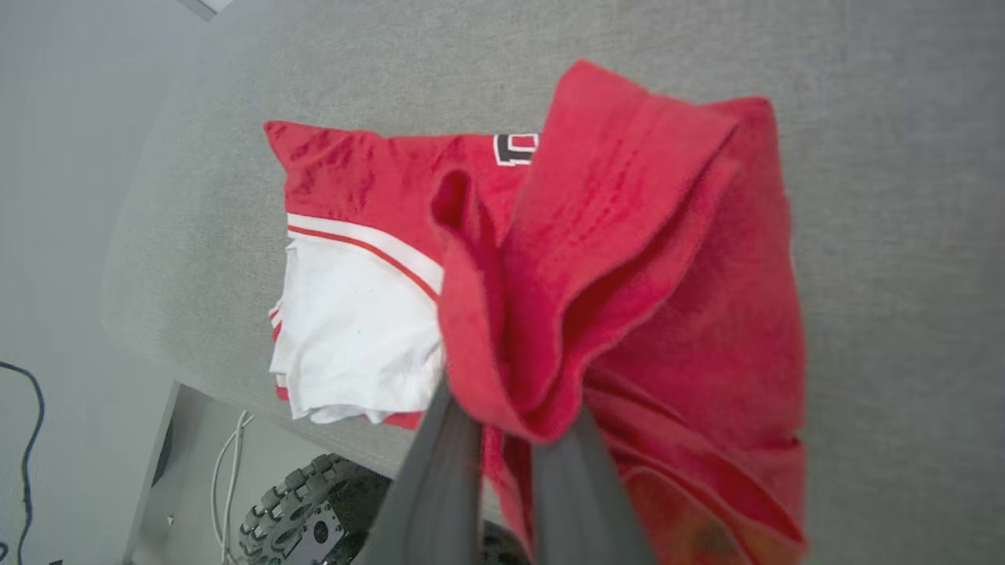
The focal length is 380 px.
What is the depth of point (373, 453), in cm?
22.4
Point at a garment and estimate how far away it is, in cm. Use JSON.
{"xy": [361, 314], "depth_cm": 22.0}
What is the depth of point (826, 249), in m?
0.140
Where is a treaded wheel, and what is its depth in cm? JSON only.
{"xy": [294, 510], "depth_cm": 48.7}
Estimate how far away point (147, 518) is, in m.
0.880
